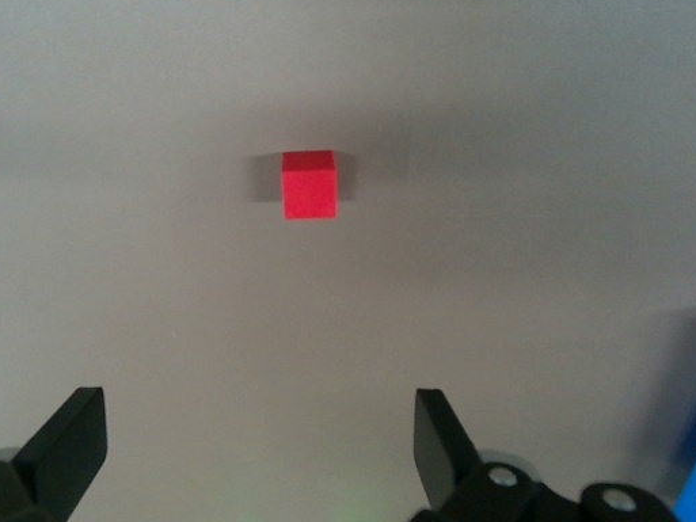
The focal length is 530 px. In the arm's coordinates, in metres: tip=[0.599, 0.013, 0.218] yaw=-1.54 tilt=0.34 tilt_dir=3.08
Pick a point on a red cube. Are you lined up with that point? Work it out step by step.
Red cube: pixel (310, 181)
Where the gripper would land: (286, 195)
Gap right in the picture ≈ 0.015 m
Gap up in the picture ≈ 0.010 m
Picture right, in the arm's axes = (cos(yaw), sin(yaw)) = (cos(-1.54), sin(-1.54)) = (0.031, -1.000)
Picture up, in the arm's axes = (-sin(yaw), cos(yaw)) = (1.000, 0.031)
Move = gap right × picture right + gap up × picture up = 0.015 × (0.031, -1.000) + 0.010 × (1.000, 0.031) = (0.010, -0.015) m
Goal = tip + move = (0.599, 0.013) + (0.010, -0.015) = (0.609, -0.002) m
Length of the move = √(0.010² + (-0.015)²) = 0.018 m
Lined up (within 0.02 m)? 0.018 < 0.02, so yes
